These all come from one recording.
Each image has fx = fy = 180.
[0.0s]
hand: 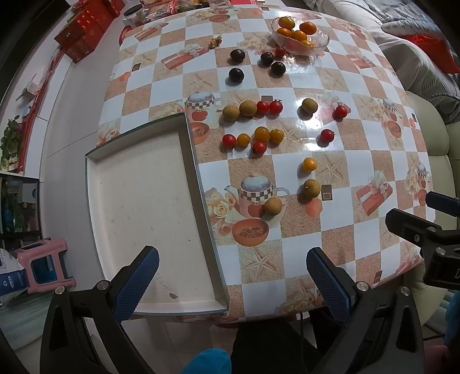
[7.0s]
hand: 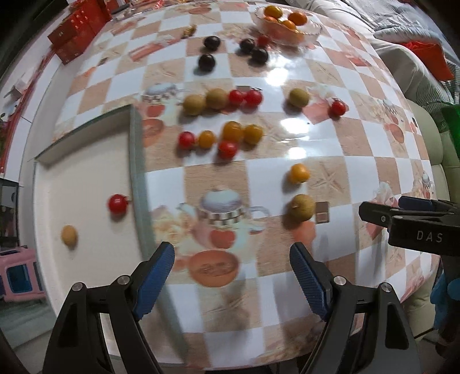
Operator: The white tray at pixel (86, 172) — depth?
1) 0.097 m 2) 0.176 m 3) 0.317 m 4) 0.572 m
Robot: 2
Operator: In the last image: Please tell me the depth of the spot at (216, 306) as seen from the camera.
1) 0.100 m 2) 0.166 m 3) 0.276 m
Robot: 2
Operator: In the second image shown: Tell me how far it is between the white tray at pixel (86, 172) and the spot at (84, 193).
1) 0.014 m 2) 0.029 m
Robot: 2
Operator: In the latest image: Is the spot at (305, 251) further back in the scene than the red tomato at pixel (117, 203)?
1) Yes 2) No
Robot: 2
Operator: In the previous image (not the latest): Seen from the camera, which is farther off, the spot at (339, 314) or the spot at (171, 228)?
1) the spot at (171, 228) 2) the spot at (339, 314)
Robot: 1
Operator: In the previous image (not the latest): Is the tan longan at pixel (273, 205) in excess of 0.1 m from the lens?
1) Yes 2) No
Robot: 1
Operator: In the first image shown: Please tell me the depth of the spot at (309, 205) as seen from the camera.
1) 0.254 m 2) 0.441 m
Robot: 1
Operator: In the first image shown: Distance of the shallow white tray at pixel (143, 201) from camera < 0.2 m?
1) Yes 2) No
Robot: 2
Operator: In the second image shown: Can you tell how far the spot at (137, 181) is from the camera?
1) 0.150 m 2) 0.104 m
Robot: 1
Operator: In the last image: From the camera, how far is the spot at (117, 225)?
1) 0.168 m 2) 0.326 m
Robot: 1
